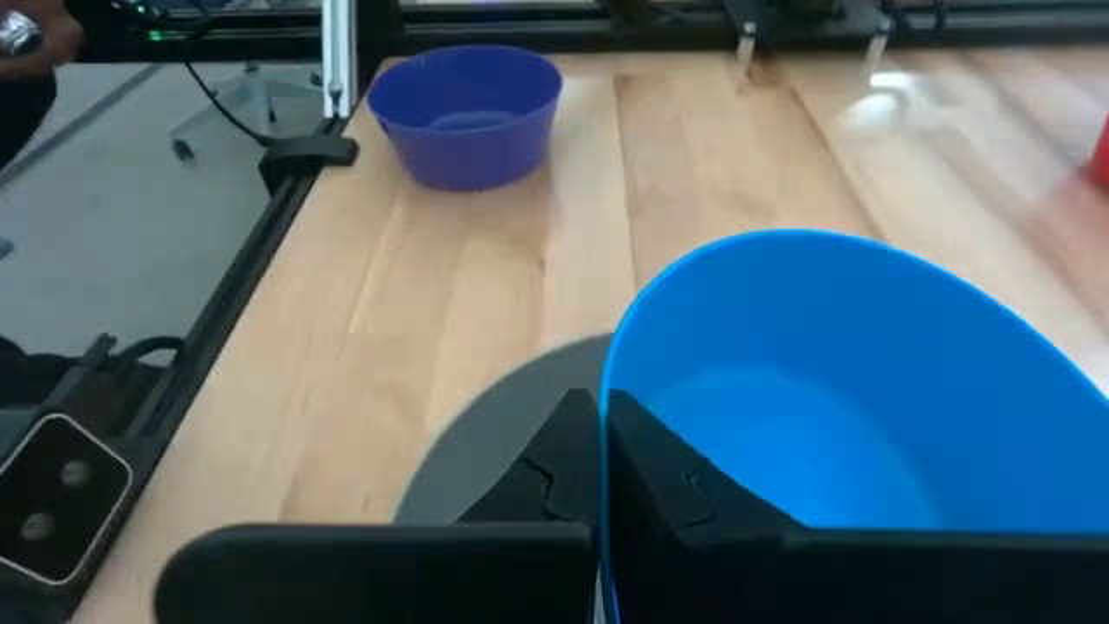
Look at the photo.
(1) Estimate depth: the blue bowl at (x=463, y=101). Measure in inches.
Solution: 15.7 inches.
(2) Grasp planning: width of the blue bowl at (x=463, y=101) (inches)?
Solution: 4.2 inches.
